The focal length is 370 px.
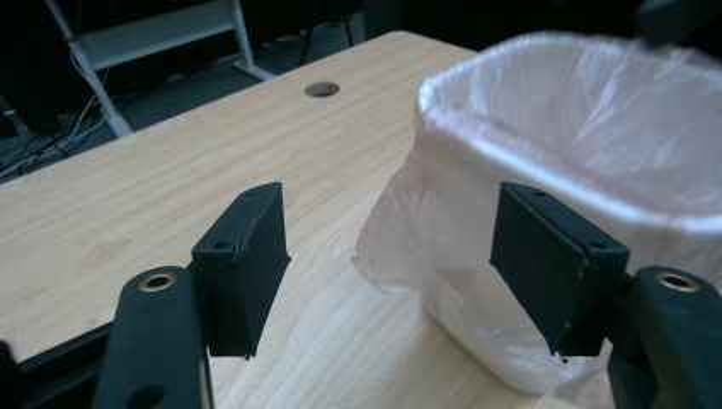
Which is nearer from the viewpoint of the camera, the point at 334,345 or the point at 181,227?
the point at 334,345

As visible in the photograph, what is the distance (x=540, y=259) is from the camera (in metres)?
0.083

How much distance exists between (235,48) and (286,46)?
31.1 cm

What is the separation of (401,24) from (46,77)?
5.196ft

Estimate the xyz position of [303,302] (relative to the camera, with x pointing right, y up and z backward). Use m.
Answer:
(-0.041, -0.070, -0.267)

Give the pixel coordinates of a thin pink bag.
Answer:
[443,230]

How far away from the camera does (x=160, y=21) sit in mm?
1739

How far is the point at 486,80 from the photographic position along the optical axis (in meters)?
0.201

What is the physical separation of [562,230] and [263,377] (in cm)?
21.1

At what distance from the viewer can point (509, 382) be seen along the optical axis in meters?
0.215

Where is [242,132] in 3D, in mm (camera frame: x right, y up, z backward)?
(-142, 87, -441)

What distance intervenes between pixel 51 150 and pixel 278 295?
188.0 cm

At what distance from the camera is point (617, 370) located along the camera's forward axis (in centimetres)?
7.0

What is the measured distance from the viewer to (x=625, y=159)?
203 mm

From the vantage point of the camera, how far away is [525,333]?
192 millimetres

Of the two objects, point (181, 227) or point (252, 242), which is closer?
point (252, 242)

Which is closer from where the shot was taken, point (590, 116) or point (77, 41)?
point (590, 116)

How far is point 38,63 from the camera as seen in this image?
1600 millimetres
